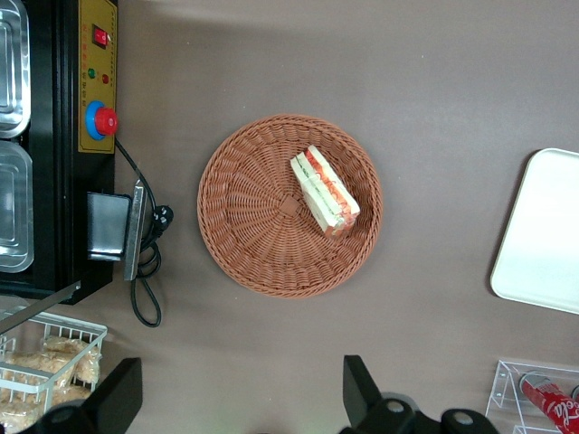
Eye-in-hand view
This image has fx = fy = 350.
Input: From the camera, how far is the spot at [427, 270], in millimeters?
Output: 616
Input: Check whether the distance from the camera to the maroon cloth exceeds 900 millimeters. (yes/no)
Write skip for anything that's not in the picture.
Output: skip
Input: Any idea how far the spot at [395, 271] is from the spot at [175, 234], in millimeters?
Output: 394
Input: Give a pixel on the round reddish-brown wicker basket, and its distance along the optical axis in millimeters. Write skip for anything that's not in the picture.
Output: [245, 208], 594 millimeters
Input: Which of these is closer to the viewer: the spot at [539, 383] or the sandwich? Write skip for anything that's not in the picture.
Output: sandwich
